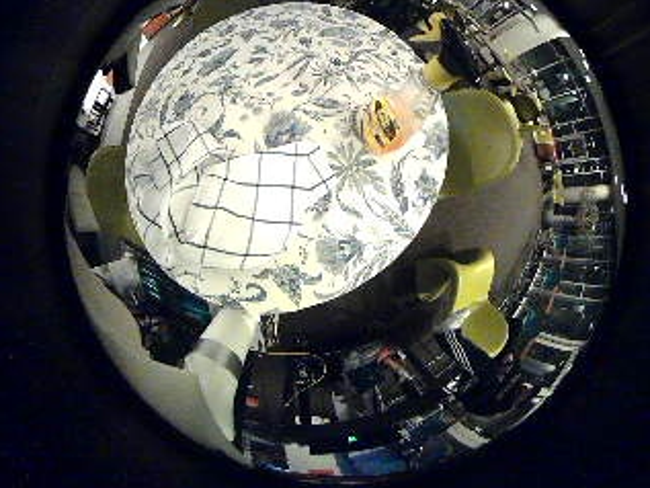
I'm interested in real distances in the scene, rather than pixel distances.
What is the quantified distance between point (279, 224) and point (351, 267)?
151 millimetres

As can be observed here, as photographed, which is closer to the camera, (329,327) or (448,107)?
(448,107)

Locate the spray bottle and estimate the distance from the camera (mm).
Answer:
(392,119), 151 mm

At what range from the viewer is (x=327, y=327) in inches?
51.22

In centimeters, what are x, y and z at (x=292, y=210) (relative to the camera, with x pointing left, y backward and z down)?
(5.1, -23.1, -5.0)

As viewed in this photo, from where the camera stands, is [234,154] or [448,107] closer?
[234,154]

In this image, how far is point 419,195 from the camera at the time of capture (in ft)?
0.898

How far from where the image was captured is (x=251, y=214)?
214mm

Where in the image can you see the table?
(251, 58)

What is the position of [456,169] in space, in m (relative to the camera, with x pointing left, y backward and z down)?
(-0.588, -0.481, -0.302)

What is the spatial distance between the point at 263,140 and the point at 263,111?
63mm

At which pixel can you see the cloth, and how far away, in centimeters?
(247, 210), 21.2 centimeters

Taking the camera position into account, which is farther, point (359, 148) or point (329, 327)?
point (329, 327)

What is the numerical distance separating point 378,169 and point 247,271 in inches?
12.19

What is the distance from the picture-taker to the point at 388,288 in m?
1.281

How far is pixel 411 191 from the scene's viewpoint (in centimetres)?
27.0

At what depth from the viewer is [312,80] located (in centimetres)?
20.0

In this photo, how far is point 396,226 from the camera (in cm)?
28.3

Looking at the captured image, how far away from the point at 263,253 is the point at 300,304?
0.431ft

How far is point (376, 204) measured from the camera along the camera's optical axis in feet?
0.883
